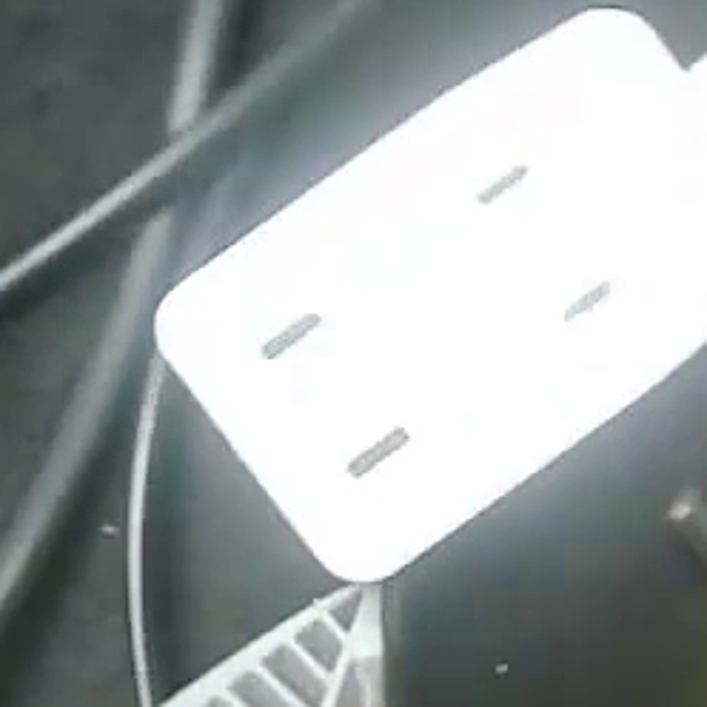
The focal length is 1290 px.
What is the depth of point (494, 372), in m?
0.111
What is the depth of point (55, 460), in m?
0.128
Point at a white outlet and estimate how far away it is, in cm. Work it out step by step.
Location: (477, 295)
Opposite edges: (399, 127), (609, 418)
Size in pixels = sqrt((609 - 399)**2 + (418 - 127)**2) = 359 px
True size ~ 3.1 cm
Depth = focal length * true size / size in pixels = 1290 * 3.1 / 359 = 11.1 cm
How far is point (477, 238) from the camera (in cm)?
11.0
